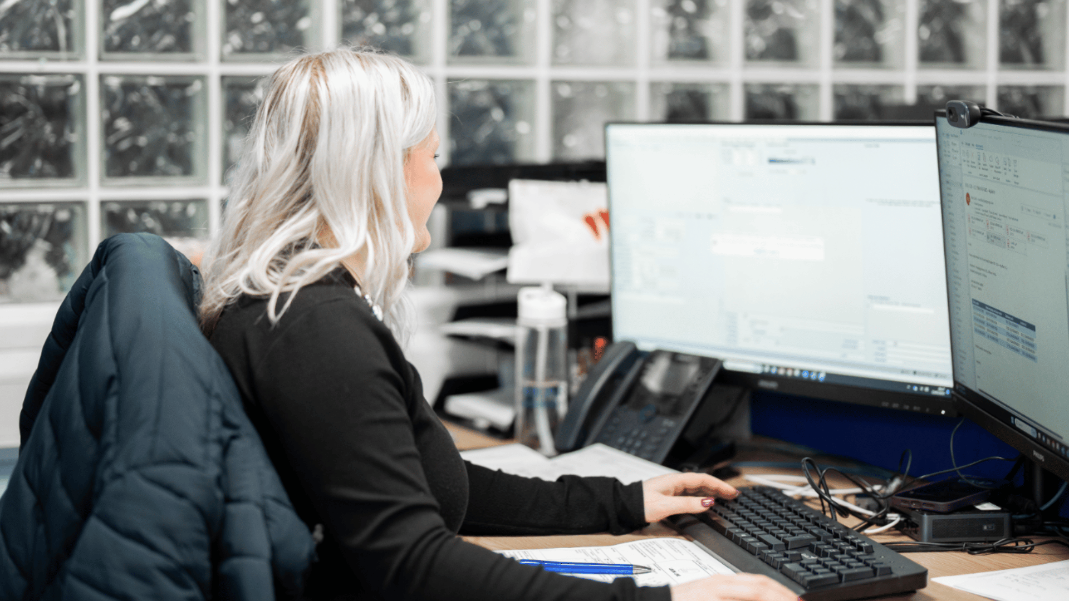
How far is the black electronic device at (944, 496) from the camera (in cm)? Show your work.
Opposite edges: (891, 502), (1012, 484)
Actual span ≈ 15.5 cm
Span in pixels = √((1012 − 891)² + (502 − 484)²) = 122 px
Focal length ≈ 960 px
Distance = focal length × actual span / span in pixels = 960 × 15.5 / 122 = 122.0 cm
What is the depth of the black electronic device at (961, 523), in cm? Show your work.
Opposite edges: (904, 531), (1010, 532)
Actual span ≈ 13.0 cm
Span in pixels = √((1010 − 904)² + (532 − 531)²) = 106 px
Distance = focal length × actual span / span in pixels = 960 × 13.0 / 106 = 117.7 cm
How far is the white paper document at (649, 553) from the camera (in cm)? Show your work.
Opposite edges: (505, 556), (712, 556)
Actual span ≈ 24.2 cm
Span in pixels = 712 − 505 = 207 px
Distance = focal length × actual span / span in pixels = 960 × 24.2 / 207 = 112.2 cm
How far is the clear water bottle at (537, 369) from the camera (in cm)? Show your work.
Opposite edges: (544, 284), (543, 454)
Actual span ≈ 30.8 cm
Span in pixels = √((544 − 543)² + (454 − 284)²) = 170 px
Distance = focal length × actual span / span in pixels = 960 × 30.8 / 170 = 173.9 cm
